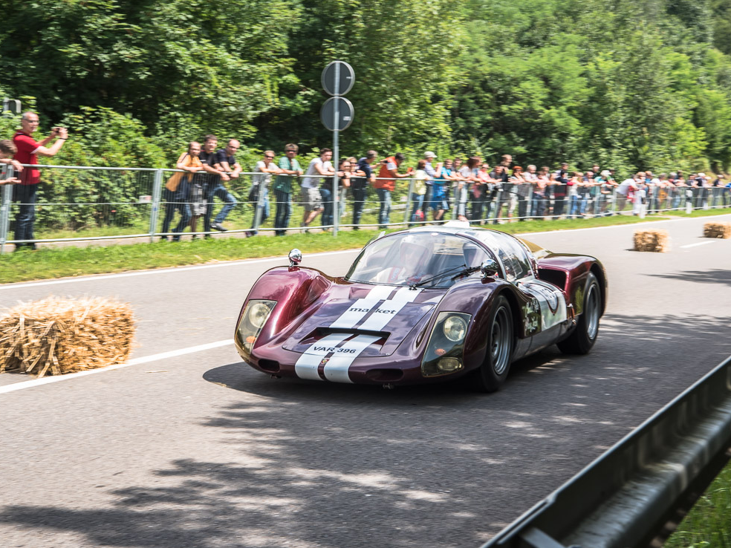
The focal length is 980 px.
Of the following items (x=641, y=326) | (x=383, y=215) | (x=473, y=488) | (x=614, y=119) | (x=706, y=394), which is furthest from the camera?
(x=614, y=119)

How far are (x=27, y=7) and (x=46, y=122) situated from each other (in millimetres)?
2717

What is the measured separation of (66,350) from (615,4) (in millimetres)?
59744

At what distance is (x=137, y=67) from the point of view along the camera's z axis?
2450 cm

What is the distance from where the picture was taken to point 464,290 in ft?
21.9

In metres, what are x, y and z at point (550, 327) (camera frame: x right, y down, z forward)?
(1.44, 0.41, 7.61)

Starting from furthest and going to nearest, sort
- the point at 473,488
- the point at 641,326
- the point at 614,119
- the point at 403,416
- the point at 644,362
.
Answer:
the point at 614,119 → the point at 641,326 → the point at 644,362 → the point at 403,416 → the point at 473,488

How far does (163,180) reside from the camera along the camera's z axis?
626 inches

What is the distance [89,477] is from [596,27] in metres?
52.3

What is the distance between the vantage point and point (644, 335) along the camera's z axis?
948cm

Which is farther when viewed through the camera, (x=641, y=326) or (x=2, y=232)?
(x=2, y=232)

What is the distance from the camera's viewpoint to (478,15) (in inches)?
1958

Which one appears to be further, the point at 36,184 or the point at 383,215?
the point at 383,215

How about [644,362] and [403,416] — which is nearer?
[403,416]

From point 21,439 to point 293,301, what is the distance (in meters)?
2.20

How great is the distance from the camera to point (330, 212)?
19.4 meters

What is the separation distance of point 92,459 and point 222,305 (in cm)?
574

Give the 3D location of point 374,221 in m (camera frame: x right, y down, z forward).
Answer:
(0.18, -1.11, 20.83)

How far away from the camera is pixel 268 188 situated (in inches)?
705

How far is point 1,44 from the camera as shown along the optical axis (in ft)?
78.7

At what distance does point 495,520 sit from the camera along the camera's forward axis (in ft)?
13.8

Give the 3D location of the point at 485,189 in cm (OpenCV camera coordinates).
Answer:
(302, -212, 2469)

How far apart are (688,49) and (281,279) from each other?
7632 centimetres
